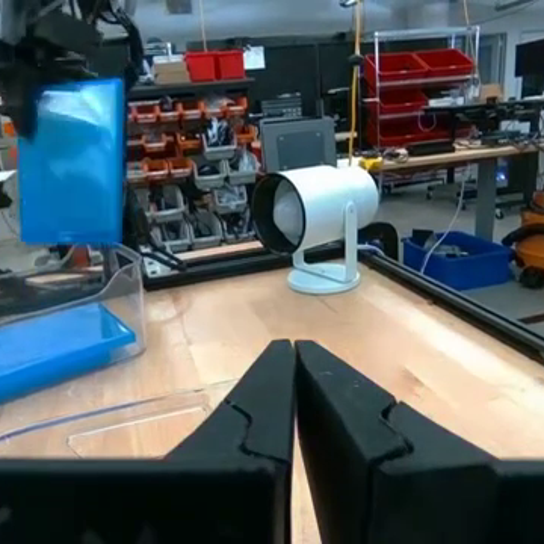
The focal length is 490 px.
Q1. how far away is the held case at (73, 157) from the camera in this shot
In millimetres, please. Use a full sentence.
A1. The estimated depth of the held case at (73, 157) from the camera is 532 mm.

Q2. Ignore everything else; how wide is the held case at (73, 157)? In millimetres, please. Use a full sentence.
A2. The held case at (73, 157) measures 114 mm across.

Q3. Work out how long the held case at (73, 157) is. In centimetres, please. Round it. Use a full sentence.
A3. End to end, the held case at (73, 157) spans about 18 cm.

